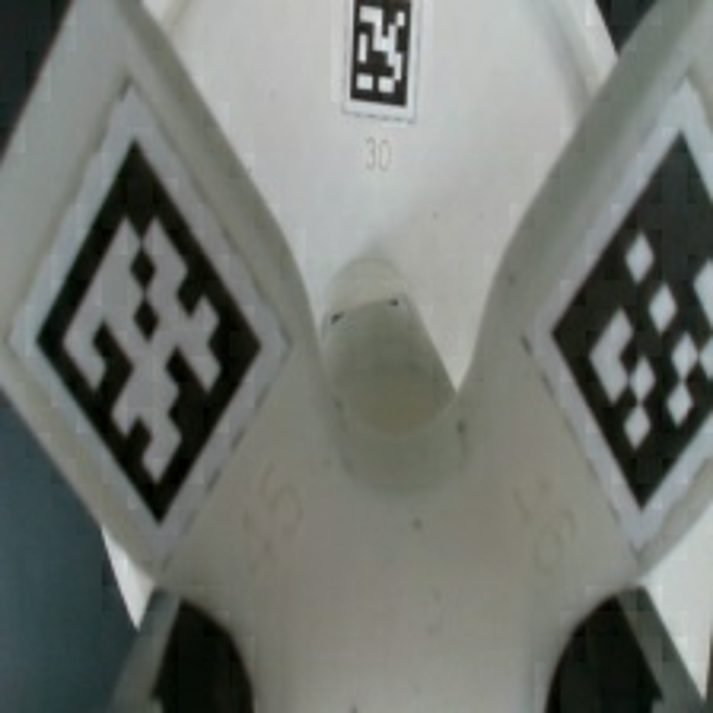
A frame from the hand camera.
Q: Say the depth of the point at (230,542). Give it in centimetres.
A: 6.6 centimetres
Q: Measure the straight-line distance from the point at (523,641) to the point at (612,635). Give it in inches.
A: 0.4 inches
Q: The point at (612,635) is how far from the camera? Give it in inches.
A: 2.6 inches
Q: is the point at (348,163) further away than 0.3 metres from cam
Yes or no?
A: No
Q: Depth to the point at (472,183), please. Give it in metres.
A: 0.185 metres
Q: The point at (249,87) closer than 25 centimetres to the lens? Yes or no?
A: Yes
